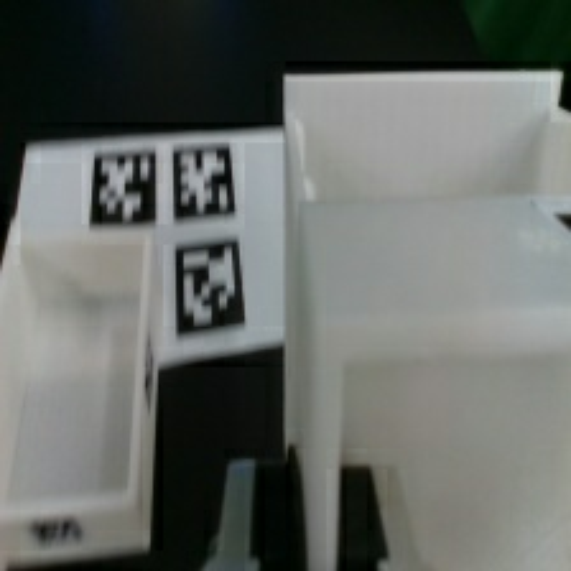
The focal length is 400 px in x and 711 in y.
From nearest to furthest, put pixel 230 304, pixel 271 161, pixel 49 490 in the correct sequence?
1. pixel 49 490
2. pixel 230 304
3. pixel 271 161

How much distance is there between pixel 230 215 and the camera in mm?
331

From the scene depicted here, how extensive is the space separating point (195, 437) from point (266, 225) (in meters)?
0.118

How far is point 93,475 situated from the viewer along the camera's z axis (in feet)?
0.804

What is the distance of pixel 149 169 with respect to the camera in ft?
1.134

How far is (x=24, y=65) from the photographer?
390mm

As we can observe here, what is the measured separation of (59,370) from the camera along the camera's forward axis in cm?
27.1

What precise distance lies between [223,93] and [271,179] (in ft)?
0.278

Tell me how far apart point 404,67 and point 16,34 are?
404 mm

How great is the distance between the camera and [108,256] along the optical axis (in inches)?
11.40

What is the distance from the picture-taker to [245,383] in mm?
271

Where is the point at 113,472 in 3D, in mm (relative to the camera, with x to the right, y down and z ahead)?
(-107, 66, 247)

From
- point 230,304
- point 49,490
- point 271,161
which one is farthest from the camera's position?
point 271,161

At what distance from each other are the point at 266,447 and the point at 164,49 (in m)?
0.276

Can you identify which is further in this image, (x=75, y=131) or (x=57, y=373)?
(x=75, y=131)

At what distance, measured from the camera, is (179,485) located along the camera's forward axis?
24.2 centimetres

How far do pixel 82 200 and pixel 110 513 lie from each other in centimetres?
16.6

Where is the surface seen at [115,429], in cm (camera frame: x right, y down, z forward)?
(-11.1, 5.3, 25.8)

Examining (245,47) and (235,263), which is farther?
(245,47)

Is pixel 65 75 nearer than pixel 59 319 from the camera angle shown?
No

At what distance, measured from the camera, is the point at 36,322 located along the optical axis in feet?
0.936

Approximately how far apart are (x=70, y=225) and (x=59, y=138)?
65mm

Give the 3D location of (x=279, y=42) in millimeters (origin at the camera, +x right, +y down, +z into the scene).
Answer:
(-11, -146, 438)
